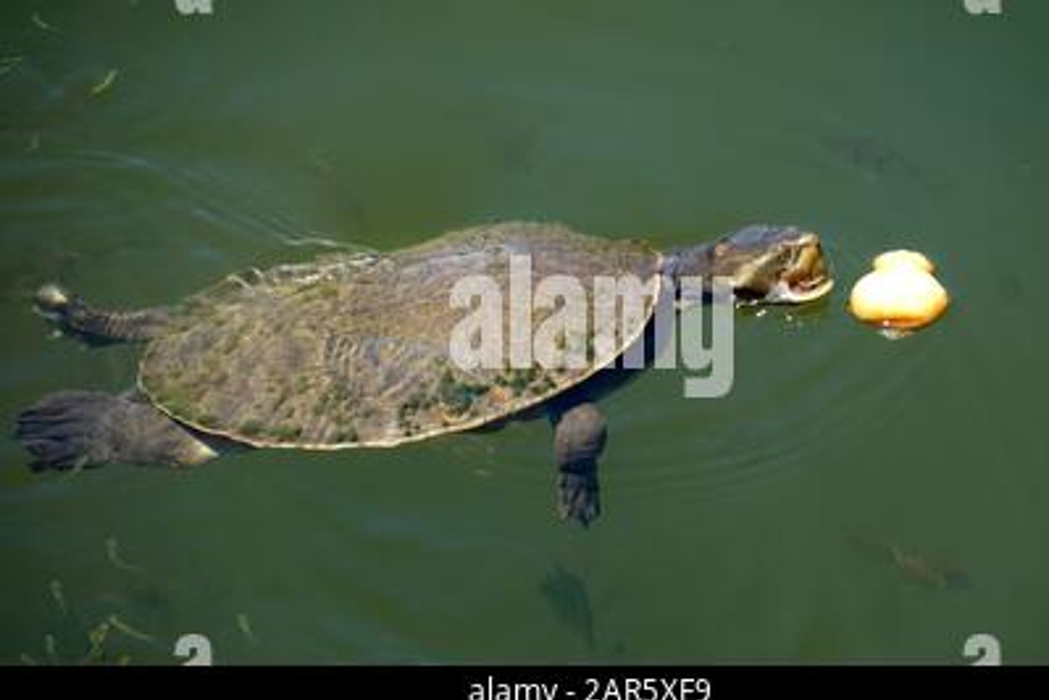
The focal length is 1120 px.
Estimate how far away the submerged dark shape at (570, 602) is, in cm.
405.9
